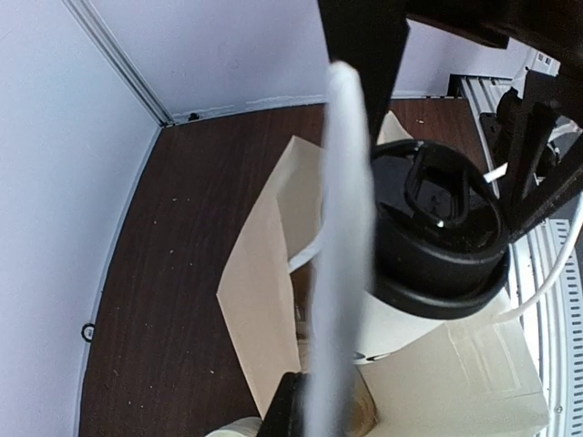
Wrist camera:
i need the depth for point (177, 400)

It's 15.4 in away.

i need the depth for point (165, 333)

It's 17.5 in away.

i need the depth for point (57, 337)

It's 17.0 in away.

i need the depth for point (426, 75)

It's 21.5 in away.

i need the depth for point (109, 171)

It's 22.8 in away.

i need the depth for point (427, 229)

It's 3.9 in away.

